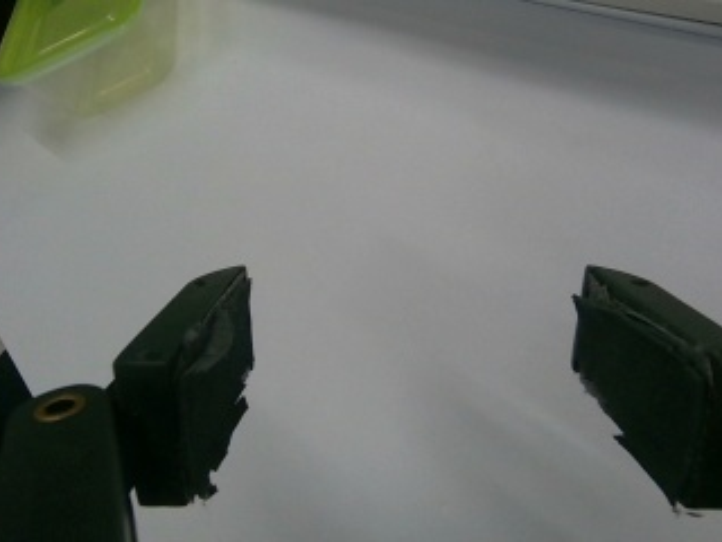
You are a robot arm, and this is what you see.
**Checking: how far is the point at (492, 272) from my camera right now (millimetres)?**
187 millimetres.

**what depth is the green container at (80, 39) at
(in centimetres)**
29.4 centimetres.

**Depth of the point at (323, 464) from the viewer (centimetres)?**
17.4 centimetres.

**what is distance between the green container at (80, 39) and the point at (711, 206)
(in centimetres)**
33.7 centimetres.

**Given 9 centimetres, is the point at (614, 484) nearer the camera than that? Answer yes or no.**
No.

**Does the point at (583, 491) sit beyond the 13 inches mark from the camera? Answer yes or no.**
No.

